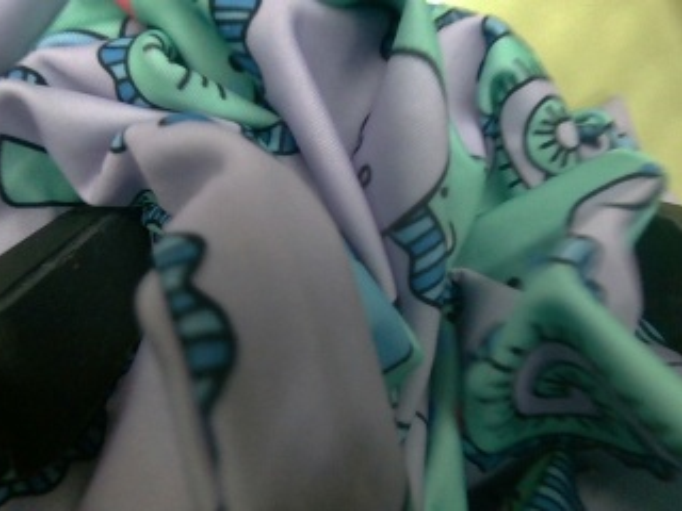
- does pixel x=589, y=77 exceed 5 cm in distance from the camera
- yes
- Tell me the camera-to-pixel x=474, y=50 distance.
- 8.0 cm
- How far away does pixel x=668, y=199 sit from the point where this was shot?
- 11.4 cm
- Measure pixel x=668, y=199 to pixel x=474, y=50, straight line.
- 7.2 cm
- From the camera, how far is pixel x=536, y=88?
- 7.7 cm
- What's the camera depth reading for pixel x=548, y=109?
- 7.7 cm
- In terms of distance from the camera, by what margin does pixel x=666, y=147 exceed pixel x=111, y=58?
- 3.9 cm
